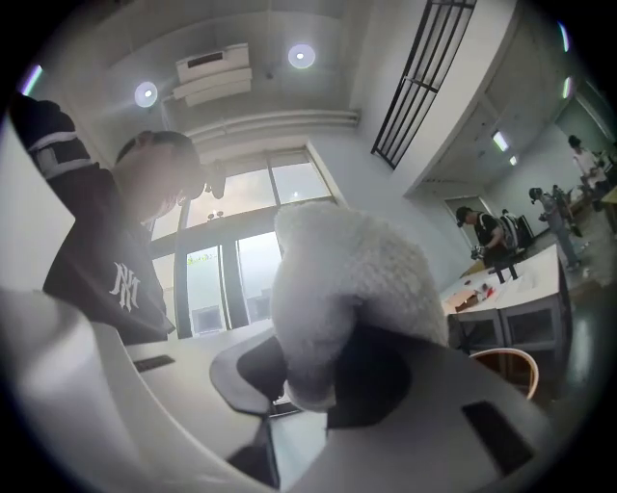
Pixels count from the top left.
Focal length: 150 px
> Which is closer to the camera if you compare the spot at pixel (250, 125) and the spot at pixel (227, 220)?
The spot at pixel (227, 220).
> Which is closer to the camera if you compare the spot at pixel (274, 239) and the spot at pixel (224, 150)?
The spot at pixel (274, 239).
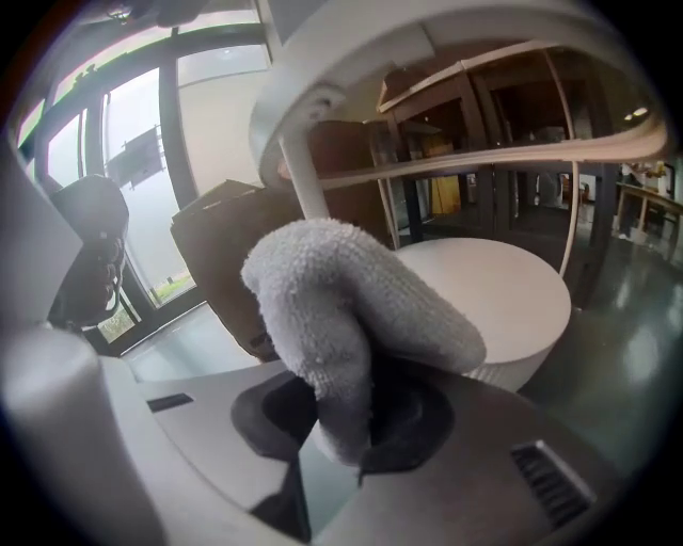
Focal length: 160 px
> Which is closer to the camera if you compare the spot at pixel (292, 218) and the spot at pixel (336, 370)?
The spot at pixel (336, 370).
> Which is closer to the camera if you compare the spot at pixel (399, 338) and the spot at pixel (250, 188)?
The spot at pixel (399, 338).
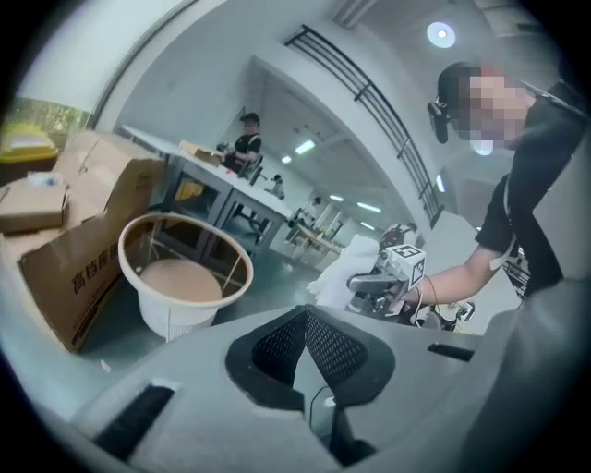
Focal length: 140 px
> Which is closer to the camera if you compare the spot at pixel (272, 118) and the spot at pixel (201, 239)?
The spot at pixel (201, 239).
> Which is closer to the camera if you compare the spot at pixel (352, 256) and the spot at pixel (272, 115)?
The spot at pixel (352, 256).
